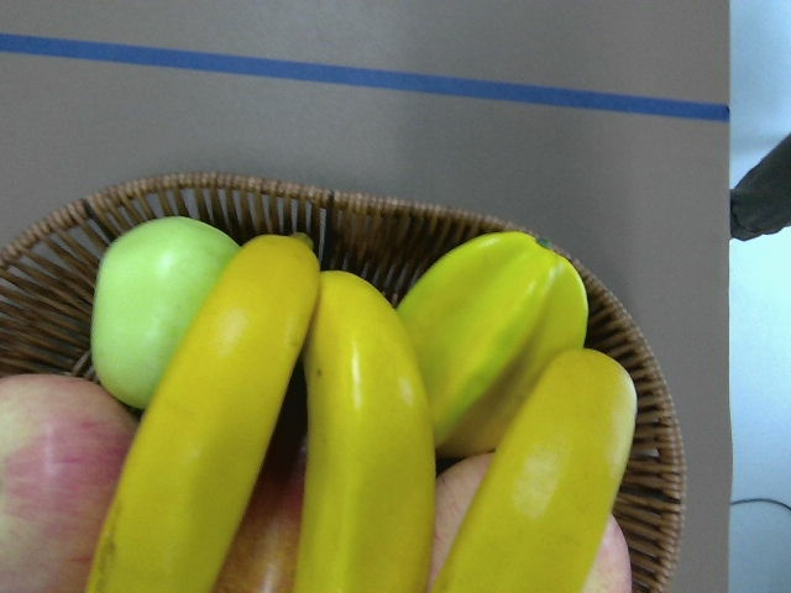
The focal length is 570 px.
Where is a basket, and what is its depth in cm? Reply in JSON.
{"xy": [386, 240], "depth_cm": 25.5}
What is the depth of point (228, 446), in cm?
16.6
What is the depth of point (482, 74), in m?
0.302
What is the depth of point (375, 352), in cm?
19.1
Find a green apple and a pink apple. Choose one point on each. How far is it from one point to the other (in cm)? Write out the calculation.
Green apple: at (161, 268), depth: about 20.9 cm
Pink apple: at (67, 435), depth: about 19.2 cm
Gap across the image: about 6.2 cm
Depth gap = 20.9 - 19.2 = 1.7 cm
Distance = sqrt(gap across the image^2 + depth gap^2) = sqrt(6.2^2 + 1.7^2) = 6.4 cm
